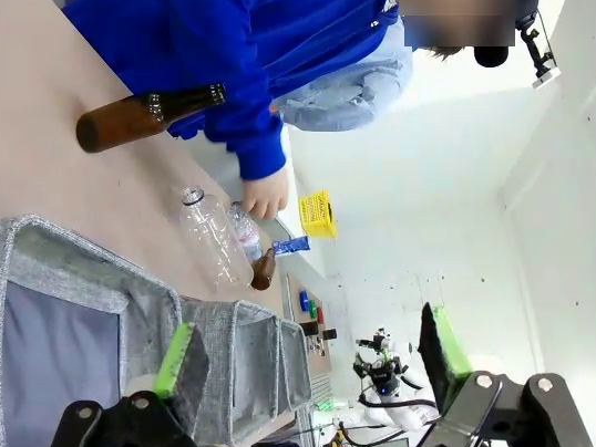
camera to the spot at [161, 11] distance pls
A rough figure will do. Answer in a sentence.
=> Looking through the camera, the spot at [161, 11] is about 0.5 m away.
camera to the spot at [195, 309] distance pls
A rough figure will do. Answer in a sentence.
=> Looking through the camera, the spot at [195, 309] is about 0.6 m away.
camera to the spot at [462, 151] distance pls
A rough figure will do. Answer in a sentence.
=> Looking through the camera, the spot at [462, 151] is about 2.8 m away.
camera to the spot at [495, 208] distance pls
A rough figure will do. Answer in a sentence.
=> Looking through the camera, the spot at [495, 208] is about 3.6 m away.
